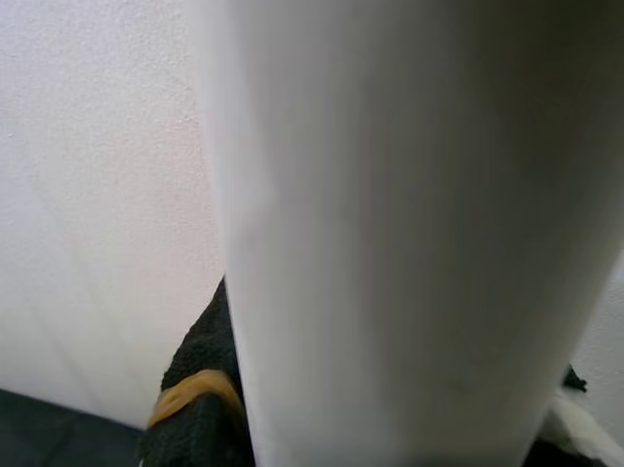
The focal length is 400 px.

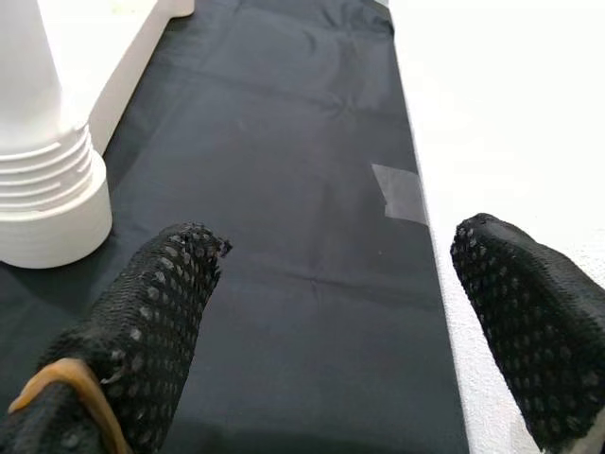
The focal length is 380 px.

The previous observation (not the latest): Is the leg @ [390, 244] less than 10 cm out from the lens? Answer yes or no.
Yes
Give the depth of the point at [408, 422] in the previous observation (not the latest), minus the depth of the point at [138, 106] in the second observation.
-19.5 cm
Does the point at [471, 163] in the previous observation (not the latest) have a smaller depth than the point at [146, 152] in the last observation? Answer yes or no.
Yes
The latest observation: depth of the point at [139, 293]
About 6.2 cm
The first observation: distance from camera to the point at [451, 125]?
About 7.7 cm
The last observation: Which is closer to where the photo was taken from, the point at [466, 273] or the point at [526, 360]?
The point at [526, 360]
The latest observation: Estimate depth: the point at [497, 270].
About 7.8 cm
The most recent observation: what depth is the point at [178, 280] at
About 7.4 cm
